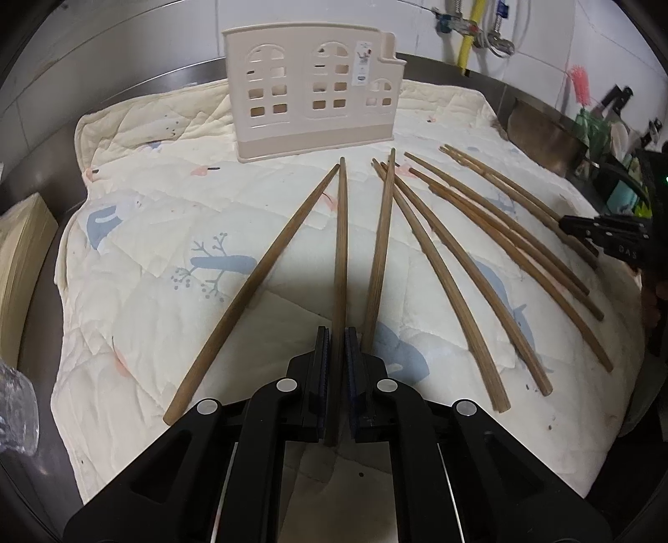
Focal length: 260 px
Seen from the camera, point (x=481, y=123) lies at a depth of 41 centimeters.
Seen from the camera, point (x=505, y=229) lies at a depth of 19 centimeters.
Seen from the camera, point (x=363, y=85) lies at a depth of 22 centimeters.
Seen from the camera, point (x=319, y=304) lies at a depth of 14 centimeters.
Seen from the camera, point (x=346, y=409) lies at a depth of 10 centimeters.
